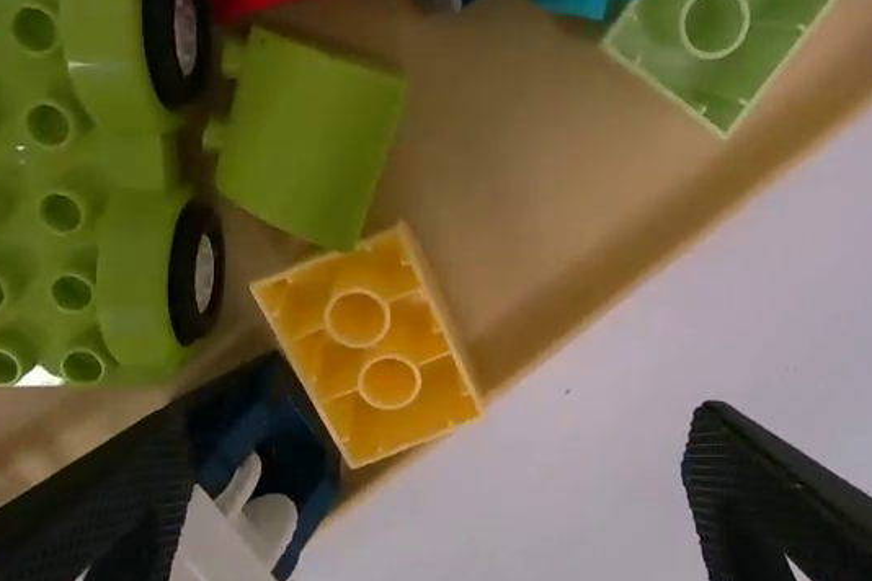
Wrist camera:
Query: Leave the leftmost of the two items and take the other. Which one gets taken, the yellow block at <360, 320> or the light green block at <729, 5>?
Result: The light green block
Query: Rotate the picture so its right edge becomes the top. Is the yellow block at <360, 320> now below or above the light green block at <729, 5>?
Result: Below
